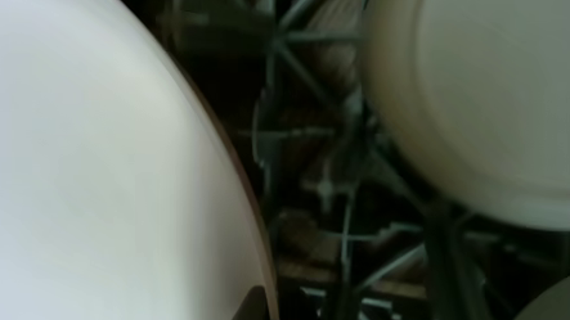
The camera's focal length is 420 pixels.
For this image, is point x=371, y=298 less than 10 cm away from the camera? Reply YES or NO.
NO
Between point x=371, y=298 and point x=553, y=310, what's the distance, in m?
0.076 m
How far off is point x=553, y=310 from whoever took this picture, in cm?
12.9 cm
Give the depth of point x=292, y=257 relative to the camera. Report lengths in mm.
195 mm
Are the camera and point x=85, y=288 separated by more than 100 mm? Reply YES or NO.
YES
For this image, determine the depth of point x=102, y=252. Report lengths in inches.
4.6 in
